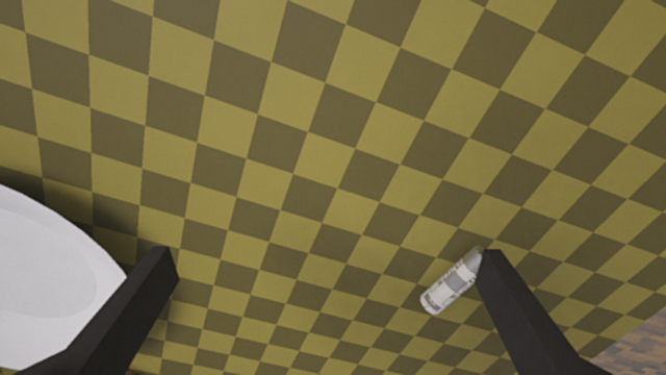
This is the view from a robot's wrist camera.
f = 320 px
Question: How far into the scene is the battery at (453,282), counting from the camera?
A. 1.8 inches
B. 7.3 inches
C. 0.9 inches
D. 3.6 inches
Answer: B

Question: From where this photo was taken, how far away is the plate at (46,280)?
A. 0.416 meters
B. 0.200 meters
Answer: B

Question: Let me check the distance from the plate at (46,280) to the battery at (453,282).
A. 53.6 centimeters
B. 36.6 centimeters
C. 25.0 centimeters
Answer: C

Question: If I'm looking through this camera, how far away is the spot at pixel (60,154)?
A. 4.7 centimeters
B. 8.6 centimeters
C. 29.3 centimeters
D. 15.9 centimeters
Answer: D

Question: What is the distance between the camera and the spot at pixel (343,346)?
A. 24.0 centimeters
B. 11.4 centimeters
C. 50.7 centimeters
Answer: A

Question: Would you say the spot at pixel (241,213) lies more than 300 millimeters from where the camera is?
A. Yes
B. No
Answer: B

